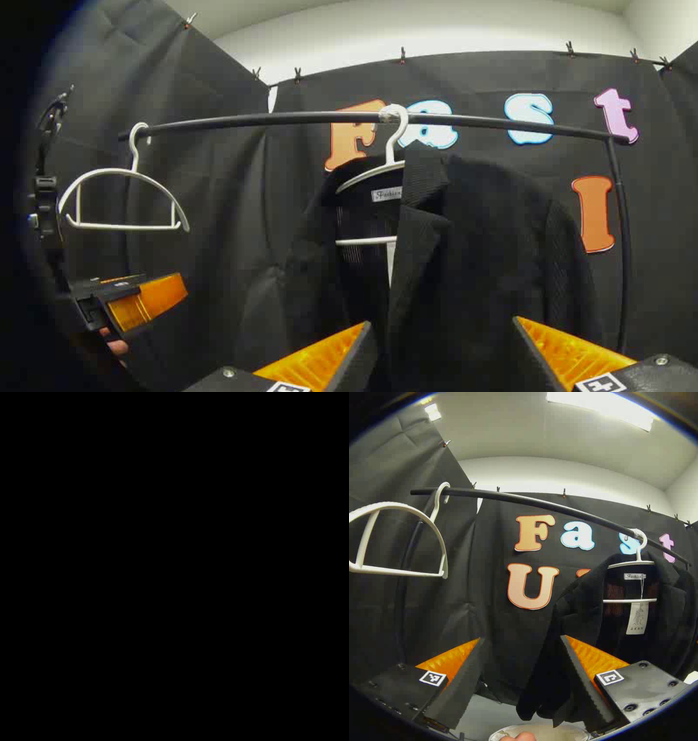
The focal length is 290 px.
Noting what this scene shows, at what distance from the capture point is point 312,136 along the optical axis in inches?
50.47

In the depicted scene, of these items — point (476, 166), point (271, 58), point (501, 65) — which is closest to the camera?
point (476, 166)

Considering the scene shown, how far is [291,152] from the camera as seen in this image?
127.2 centimetres

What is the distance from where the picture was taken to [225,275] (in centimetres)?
106.0

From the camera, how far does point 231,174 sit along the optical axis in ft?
3.678

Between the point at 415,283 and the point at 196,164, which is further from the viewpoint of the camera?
the point at 196,164

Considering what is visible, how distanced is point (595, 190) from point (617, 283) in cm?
40.6

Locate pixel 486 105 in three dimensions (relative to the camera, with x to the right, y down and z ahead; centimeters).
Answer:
(51.2, -40.7, 94.1)

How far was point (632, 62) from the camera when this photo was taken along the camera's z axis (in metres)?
0.642

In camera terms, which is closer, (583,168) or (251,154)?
(583,168)

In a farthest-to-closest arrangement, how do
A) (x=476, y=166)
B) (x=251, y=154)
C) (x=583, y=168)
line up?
(x=251, y=154), (x=583, y=168), (x=476, y=166)

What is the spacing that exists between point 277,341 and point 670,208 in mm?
1740

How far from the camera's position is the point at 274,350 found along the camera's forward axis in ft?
3.452

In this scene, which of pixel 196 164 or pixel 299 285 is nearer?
pixel 299 285

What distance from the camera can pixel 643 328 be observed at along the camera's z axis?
0.475m

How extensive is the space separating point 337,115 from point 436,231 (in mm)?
236

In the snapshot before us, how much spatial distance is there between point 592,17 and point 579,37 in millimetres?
451

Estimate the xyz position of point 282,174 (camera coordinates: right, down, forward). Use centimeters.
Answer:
(-30.8, -10.6, 125.9)

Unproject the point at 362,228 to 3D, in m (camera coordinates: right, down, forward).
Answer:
(0.016, 0.049, 0.368)

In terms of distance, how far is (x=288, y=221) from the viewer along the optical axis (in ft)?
4.097

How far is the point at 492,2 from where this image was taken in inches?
58.95

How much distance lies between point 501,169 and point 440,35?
74.24 inches

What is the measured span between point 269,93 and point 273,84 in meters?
0.088
